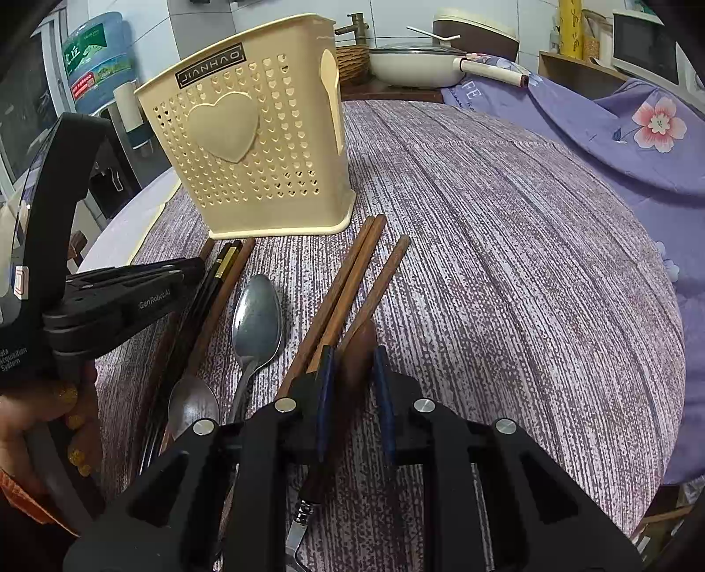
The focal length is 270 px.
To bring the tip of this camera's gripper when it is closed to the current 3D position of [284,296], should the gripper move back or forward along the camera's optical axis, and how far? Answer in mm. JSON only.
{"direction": "forward", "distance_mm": 41}

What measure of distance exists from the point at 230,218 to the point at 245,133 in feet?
0.273

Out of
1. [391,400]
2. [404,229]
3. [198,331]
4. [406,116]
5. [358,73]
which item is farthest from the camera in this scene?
[358,73]

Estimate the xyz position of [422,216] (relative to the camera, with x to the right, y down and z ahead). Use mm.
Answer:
(55, -52, 203)

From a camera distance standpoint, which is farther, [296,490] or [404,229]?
[404,229]

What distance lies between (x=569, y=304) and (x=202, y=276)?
262 mm

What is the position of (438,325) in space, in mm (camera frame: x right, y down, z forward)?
(47, 23, 141)

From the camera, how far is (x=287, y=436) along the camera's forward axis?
2.61 inches

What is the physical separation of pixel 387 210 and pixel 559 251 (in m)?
0.143

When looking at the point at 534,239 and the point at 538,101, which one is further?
the point at 538,101

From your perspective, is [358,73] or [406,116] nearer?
[406,116]

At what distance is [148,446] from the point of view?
0.106 m

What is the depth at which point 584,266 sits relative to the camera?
14.8 cm

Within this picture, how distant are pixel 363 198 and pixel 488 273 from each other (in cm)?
12.6

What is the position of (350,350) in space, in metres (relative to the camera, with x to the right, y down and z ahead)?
(-0.001, 0.032, 0.130)

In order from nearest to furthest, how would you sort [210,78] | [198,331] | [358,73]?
[210,78], [198,331], [358,73]

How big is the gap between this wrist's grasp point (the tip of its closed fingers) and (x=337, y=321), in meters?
0.024

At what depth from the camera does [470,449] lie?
2.39 inches

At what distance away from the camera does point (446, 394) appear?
11.6 centimetres

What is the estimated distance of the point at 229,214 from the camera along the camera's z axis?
8.00 inches

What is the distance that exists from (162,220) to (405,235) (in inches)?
11.57

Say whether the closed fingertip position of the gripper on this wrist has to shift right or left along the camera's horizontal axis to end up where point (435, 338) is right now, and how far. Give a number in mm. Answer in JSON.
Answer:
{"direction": "right", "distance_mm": 43}

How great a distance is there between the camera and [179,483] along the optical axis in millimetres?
44

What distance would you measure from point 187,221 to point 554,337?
0.345 meters

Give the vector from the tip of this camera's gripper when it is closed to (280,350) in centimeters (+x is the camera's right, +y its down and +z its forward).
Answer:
(-4.1, 0.1, 1.5)

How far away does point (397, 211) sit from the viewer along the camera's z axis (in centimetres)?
21.1

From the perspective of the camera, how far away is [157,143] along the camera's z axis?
673 millimetres
